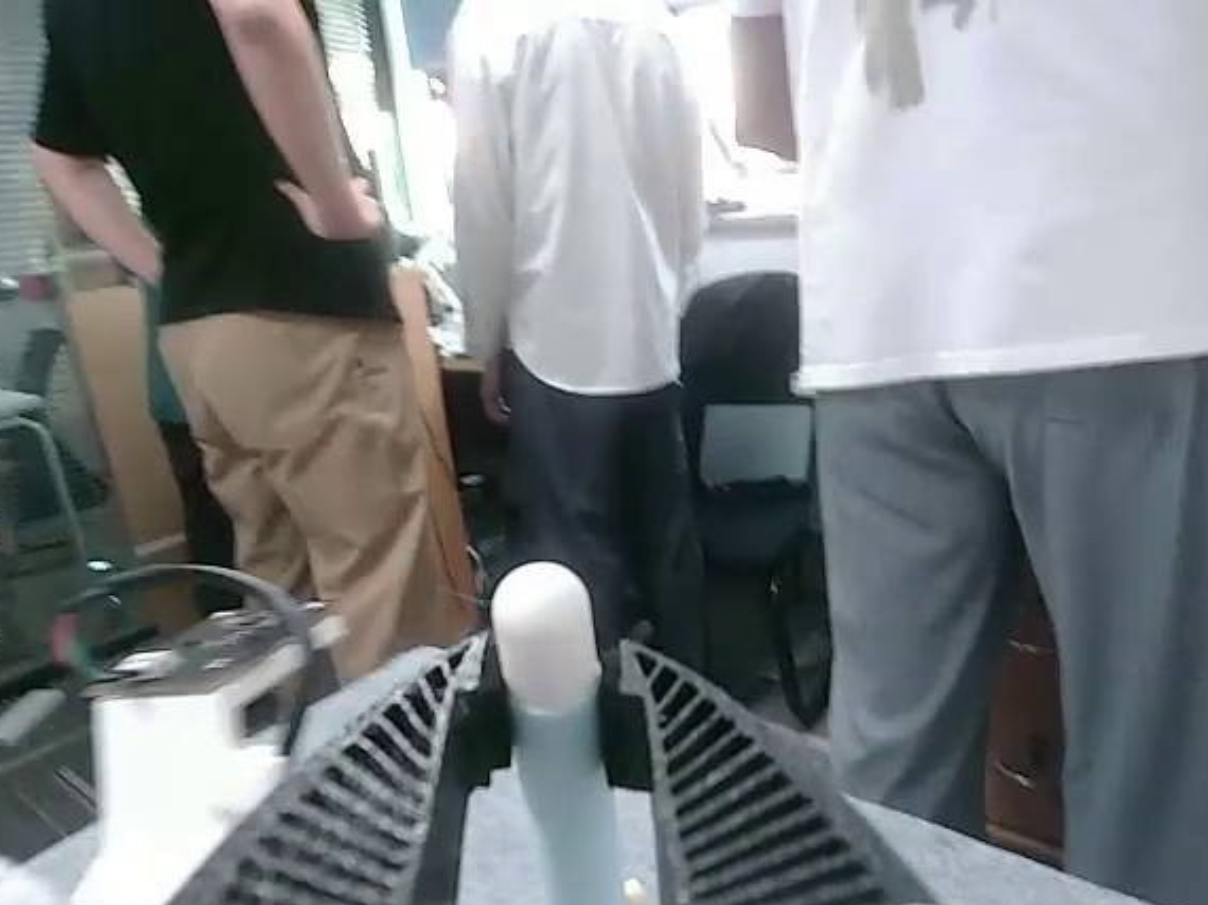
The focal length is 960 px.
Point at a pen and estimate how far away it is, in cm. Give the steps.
Pixel: (566, 846)
Edges: (525, 797), (609, 785)
Span in pixels = sqrt((609 - 525)**2 + (797 - 785)**2) = 85 px
Physical span ~ 1.2 cm
Depth = focal length * physical span / span in pixels = 960 * 1.2 / 85 = 13.6 cm
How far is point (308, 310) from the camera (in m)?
1.08
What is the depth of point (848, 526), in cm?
78.1
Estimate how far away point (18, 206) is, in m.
2.74
